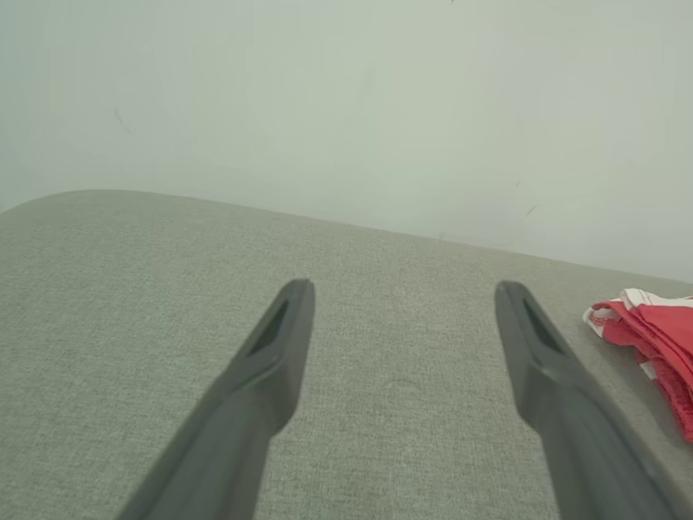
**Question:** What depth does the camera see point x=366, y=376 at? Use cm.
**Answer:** 27.2 cm.

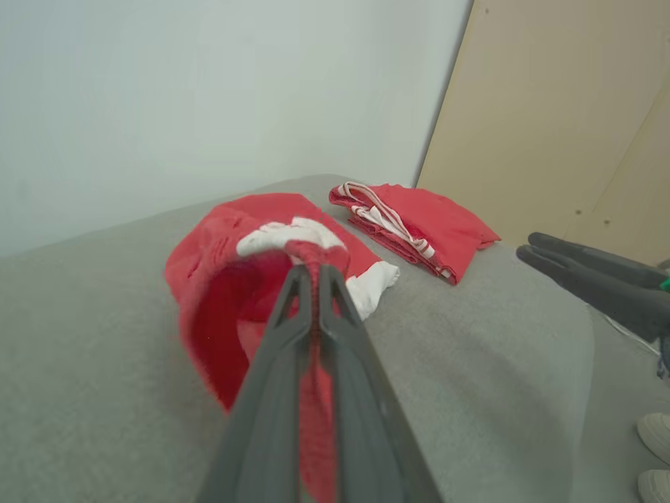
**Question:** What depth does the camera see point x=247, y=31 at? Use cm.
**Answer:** 59.8 cm.

